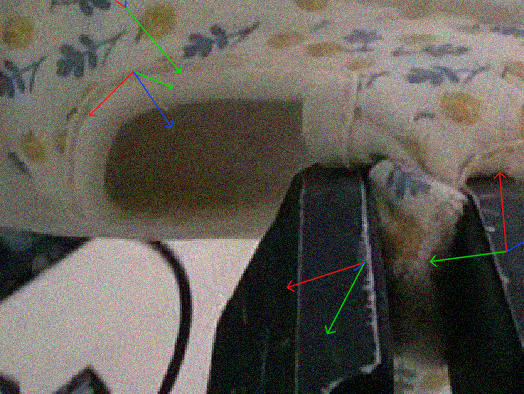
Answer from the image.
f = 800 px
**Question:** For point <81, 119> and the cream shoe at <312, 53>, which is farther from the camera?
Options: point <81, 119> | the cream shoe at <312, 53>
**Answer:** point <81, 119>

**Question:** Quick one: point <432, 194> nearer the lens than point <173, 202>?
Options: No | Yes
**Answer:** Yes

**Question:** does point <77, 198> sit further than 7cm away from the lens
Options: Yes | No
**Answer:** Yes

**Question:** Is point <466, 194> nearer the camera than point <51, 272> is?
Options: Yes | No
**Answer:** Yes

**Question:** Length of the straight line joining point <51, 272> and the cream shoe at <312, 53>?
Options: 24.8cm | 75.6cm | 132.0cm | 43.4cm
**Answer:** 75.6cm

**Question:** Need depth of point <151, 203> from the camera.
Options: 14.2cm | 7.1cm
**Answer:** 14.2cm

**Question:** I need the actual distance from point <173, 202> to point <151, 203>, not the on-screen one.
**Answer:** 0.4cm

